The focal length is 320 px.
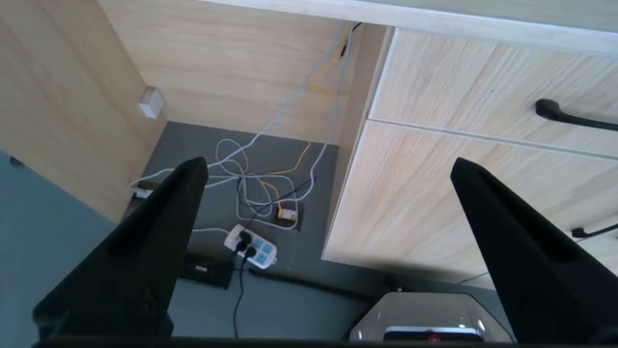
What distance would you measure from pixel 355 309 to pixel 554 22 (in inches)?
35.25

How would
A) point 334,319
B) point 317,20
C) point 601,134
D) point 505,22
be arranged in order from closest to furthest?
point 505,22
point 601,134
point 317,20
point 334,319

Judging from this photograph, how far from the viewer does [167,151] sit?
116.6 centimetres

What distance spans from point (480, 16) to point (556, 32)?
2.39 inches

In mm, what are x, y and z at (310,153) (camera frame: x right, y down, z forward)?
(-1, -90, 1194)

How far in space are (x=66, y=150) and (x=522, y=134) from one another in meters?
0.96

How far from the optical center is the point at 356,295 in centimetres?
99.1

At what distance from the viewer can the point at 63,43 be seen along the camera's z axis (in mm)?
750

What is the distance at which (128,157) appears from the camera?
1.04 meters

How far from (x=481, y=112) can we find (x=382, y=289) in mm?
782

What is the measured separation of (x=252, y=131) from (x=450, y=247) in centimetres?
79.3

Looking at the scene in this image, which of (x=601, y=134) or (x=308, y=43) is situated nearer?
(x=601, y=134)

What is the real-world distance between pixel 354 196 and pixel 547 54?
13.57 inches

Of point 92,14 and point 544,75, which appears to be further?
point 92,14

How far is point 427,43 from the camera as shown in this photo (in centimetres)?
27.9

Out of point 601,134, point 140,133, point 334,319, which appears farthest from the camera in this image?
point 140,133

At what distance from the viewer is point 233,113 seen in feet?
3.71

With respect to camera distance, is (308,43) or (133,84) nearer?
(308,43)

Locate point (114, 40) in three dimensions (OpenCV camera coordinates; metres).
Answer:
(-0.548, -0.383, 0.898)

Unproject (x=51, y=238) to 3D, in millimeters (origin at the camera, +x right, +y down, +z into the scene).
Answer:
(-817, 191, 1013)

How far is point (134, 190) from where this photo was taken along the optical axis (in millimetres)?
1078

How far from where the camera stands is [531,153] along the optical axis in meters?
0.39

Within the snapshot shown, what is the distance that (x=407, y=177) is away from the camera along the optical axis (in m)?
0.48
